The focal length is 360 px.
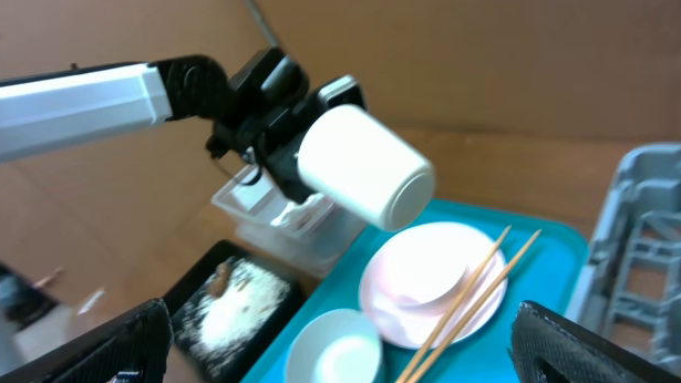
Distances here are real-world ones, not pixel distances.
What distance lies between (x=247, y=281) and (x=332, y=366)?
264mm

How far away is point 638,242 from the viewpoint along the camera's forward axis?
1.231 feet

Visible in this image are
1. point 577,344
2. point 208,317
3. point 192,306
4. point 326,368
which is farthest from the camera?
point 192,306

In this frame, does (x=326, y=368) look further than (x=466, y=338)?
Yes

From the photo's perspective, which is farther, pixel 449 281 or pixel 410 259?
pixel 410 259

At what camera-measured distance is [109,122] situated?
0.316 metres

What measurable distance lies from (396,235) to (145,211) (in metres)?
0.695

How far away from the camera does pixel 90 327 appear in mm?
783

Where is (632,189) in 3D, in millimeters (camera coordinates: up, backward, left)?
(2, -363, -298)

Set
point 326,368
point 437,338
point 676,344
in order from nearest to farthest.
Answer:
point 676,344 → point 437,338 → point 326,368

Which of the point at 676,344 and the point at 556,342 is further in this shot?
the point at 676,344

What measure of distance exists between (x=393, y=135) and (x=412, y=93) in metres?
0.514

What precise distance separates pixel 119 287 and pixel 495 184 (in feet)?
2.842

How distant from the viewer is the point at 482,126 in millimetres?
672

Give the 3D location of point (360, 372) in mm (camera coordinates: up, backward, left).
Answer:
(-211, -418, -23)

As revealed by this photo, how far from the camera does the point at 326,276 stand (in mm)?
561

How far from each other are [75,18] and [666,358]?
42.28 inches

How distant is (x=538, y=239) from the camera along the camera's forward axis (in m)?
0.447

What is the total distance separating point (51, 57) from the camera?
0.741 m

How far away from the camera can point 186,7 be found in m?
0.879

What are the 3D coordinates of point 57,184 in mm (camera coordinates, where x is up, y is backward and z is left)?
(16, -791, 631)

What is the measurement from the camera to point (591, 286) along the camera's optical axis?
0.953 ft

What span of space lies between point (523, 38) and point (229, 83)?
413mm
